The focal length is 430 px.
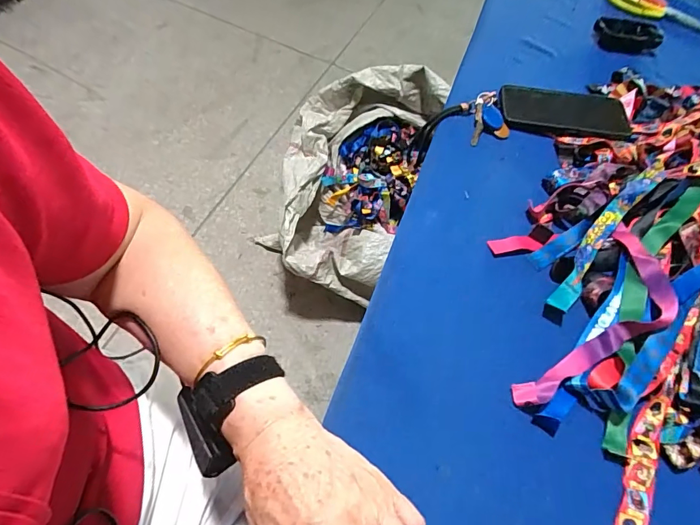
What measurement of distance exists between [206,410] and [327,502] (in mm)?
108

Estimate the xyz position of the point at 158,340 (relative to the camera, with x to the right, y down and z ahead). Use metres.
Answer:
(-0.148, 0.060, 0.330)

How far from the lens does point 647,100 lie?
1.964 feet

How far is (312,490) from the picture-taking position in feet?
0.866

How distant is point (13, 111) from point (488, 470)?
1.307 feet

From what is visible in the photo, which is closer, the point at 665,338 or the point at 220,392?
the point at 220,392

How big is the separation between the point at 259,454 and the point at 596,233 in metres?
0.400

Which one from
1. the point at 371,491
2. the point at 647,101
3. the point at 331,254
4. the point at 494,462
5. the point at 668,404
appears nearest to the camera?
the point at 371,491

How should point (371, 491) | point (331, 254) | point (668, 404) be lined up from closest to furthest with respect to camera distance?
point (371, 491), point (668, 404), point (331, 254)

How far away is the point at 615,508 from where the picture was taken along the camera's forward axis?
13.14 inches

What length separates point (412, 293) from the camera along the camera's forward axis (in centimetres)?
41.2

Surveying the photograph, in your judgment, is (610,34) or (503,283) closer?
(503,283)

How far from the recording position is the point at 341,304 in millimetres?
1226

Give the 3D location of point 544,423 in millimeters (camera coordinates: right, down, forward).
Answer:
(162, 134, 357)

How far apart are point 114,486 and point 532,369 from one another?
1.199 feet

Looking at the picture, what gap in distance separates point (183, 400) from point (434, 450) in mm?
208

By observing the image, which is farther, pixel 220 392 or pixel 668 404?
pixel 668 404

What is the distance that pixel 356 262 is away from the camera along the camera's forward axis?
3.405 feet

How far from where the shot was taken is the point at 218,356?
1.041 feet

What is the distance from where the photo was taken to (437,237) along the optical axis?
0.450 metres

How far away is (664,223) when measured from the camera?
45.2 centimetres

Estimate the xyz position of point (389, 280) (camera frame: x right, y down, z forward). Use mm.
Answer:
(38, 17, 413)

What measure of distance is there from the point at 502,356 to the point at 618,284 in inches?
5.53
